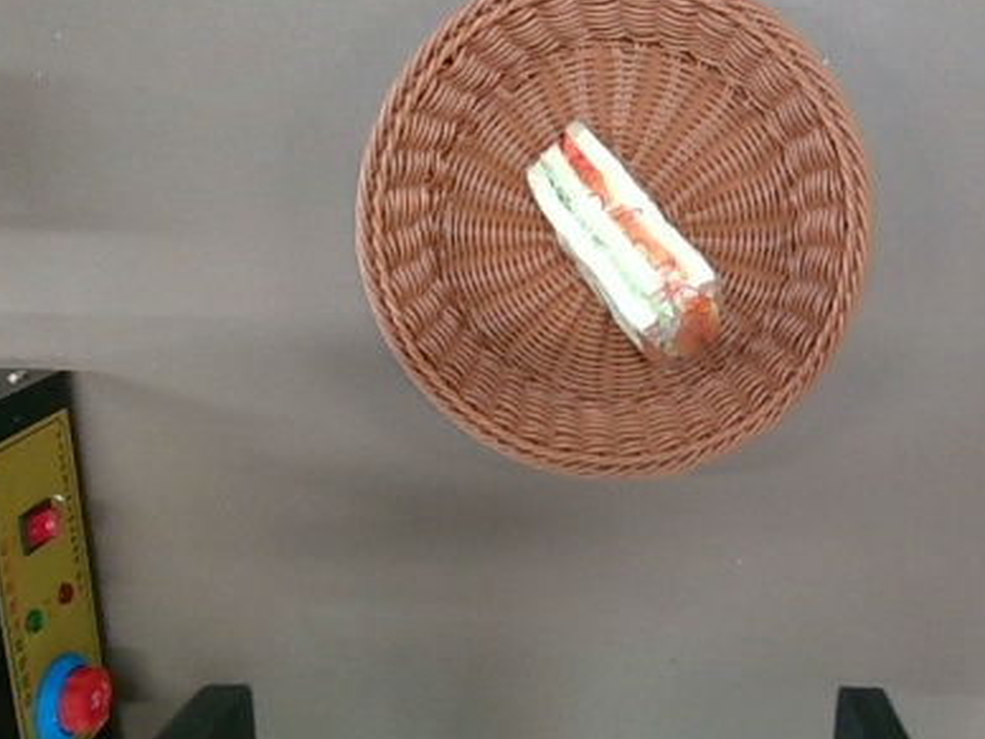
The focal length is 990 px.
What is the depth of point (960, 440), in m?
0.655
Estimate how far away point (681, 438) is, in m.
0.605
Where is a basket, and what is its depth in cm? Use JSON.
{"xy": [442, 272], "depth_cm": 60.7}
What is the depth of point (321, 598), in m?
0.685
